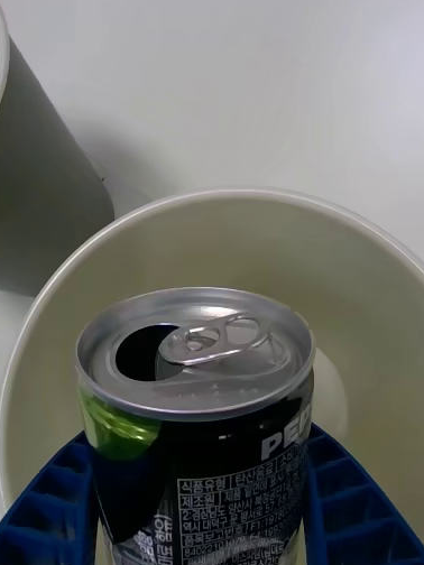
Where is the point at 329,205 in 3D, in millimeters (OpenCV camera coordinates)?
(52, -34, 198)

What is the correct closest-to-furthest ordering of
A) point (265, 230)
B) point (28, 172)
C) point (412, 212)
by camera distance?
1. point (265, 230)
2. point (28, 172)
3. point (412, 212)

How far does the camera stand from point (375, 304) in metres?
0.23

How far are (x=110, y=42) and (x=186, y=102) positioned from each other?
135 millimetres

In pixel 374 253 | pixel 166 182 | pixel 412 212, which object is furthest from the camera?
pixel 166 182

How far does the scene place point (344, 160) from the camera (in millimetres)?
439

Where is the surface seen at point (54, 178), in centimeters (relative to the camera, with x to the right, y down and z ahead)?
(-12.1, -8.0, 33.7)

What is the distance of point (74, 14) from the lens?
545 mm

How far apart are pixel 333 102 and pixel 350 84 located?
1.04 inches

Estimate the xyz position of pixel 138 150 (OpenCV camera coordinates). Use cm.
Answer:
(-7.9, -14.2, 47.8)

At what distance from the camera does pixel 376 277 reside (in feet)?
0.71

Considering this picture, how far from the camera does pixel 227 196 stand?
206 mm

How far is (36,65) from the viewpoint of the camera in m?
0.54

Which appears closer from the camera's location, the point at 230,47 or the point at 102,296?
the point at 102,296

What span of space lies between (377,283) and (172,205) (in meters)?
0.11

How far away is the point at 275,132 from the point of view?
1.502 ft

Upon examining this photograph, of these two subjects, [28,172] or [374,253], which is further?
[28,172]

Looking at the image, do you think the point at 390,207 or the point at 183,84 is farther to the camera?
the point at 183,84

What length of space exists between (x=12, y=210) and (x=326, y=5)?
408 millimetres

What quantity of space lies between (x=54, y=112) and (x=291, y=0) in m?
0.32

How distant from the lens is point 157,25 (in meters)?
0.52

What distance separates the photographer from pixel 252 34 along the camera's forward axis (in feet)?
1.62

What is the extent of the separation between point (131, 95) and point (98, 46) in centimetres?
8.9
